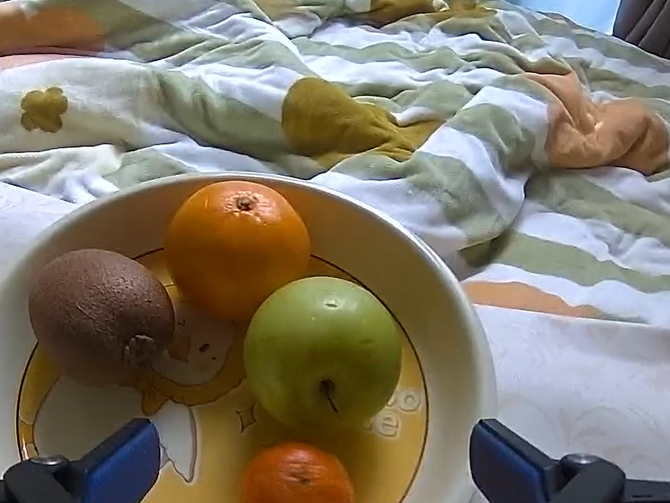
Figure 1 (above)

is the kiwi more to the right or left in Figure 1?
Left.

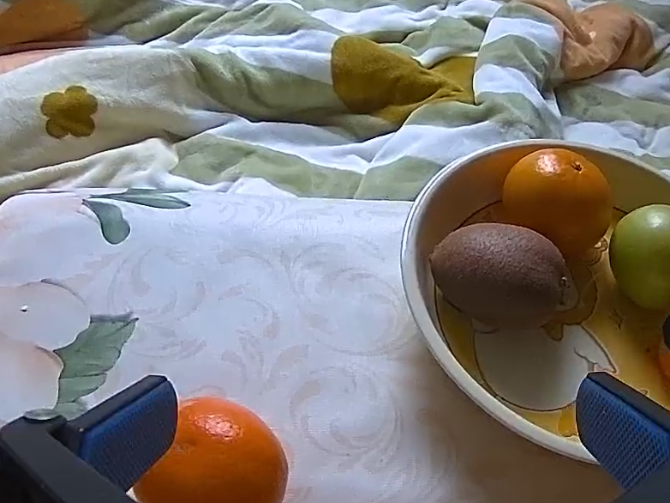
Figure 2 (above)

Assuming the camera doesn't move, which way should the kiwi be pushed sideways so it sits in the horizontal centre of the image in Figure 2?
Left.

